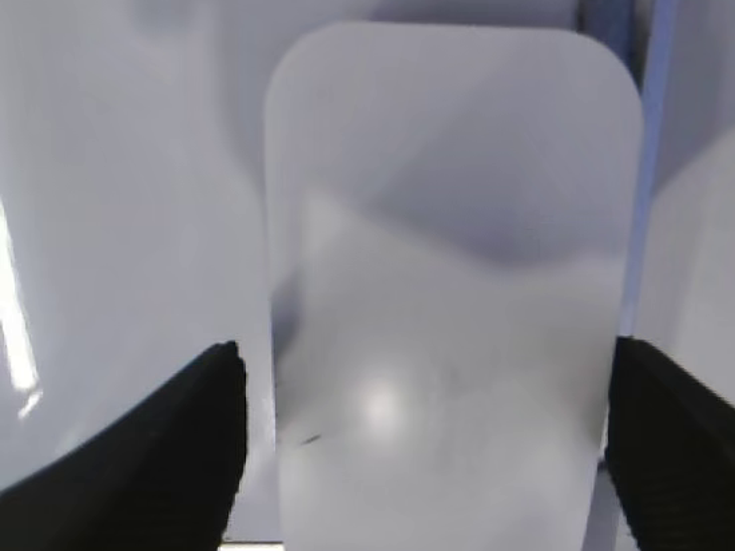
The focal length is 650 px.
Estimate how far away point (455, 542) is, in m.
0.134
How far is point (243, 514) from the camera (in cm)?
17.0
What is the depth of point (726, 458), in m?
0.080
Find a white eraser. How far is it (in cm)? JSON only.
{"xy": [449, 257], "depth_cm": 11.1}
